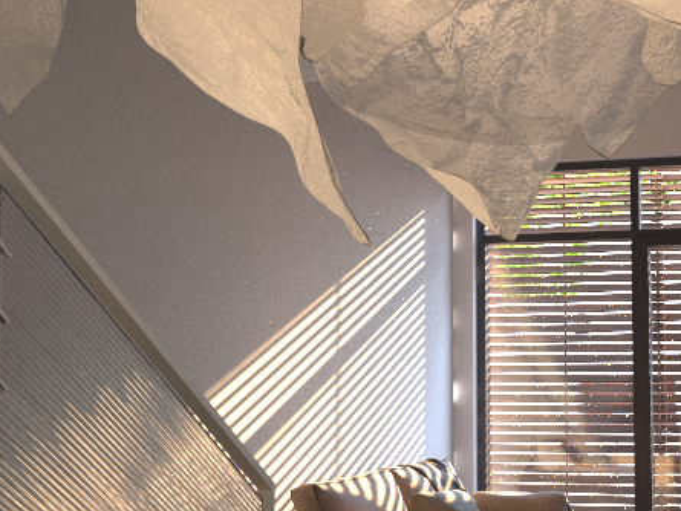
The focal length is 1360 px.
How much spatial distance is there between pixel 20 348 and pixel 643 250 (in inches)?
261

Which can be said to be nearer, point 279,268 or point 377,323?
point 279,268

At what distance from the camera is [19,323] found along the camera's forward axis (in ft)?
10.2

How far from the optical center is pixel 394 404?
827 cm

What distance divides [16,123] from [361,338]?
340 centimetres

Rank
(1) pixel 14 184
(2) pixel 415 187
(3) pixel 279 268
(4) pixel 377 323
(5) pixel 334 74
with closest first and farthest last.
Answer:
(5) pixel 334 74
(1) pixel 14 184
(3) pixel 279 268
(4) pixel 377 323
(2) pixel 415 187

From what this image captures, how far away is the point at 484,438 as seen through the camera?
9.43m

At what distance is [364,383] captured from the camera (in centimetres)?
782

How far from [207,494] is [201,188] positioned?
2321 mm

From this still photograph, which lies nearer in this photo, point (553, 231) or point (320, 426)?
point (320, 426)

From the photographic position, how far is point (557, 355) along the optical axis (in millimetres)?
9360

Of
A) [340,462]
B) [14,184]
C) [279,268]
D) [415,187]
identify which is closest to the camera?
[14,184]

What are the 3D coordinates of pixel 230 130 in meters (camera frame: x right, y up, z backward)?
(-0.50, 0.57, -6.30)

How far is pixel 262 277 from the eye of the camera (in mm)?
6571

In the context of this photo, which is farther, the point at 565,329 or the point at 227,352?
the point at 565,329

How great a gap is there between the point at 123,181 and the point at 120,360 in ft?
6.57

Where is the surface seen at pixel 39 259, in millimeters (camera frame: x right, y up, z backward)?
(-688, -9, -3191)

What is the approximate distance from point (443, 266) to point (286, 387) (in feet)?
8.99

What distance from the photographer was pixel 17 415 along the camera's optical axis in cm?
309

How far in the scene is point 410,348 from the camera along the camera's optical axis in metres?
8.60

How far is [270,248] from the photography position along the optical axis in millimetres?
6663

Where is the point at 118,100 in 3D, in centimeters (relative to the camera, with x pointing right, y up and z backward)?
(-86, 61, -539)

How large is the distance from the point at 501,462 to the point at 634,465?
96 cm
